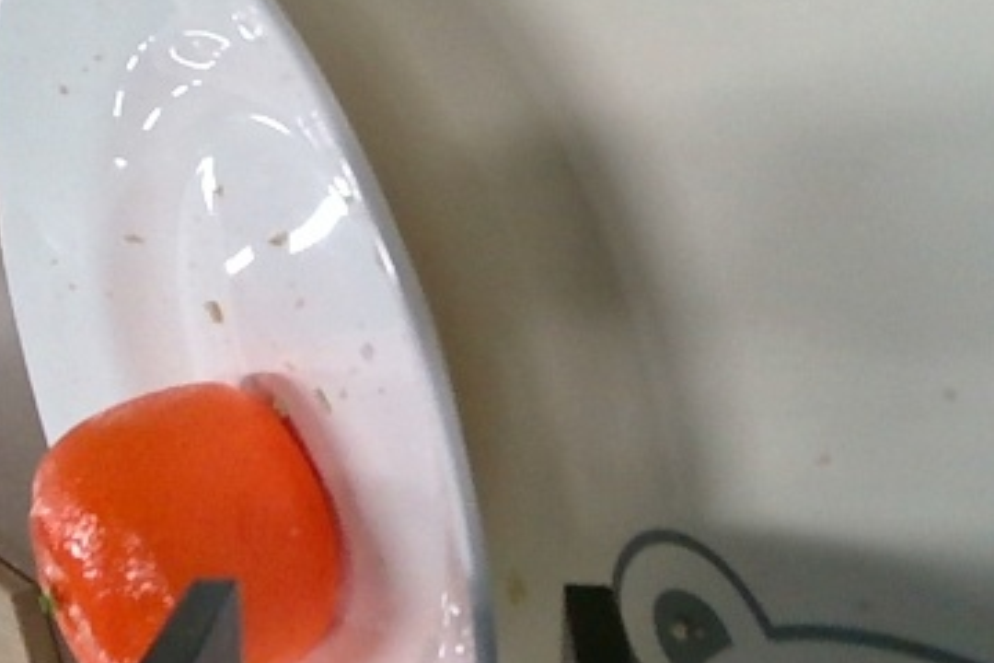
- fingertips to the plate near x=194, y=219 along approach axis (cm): 10.5
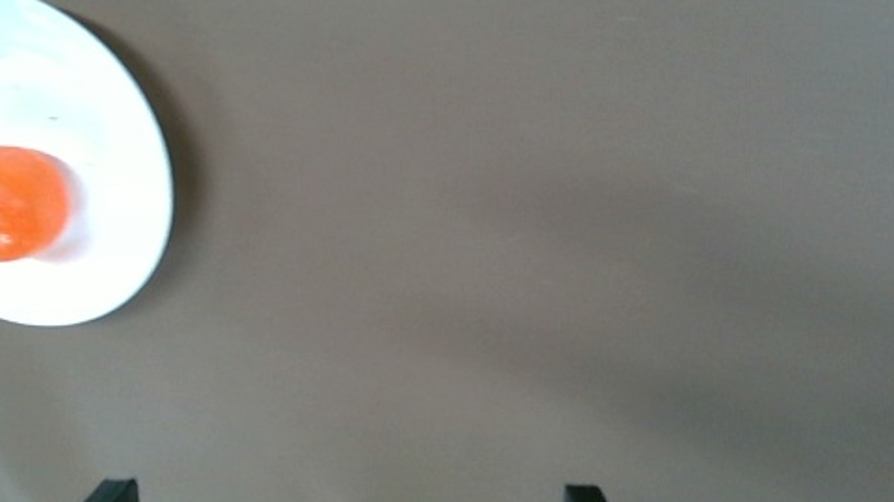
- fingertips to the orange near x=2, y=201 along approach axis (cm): 28.8
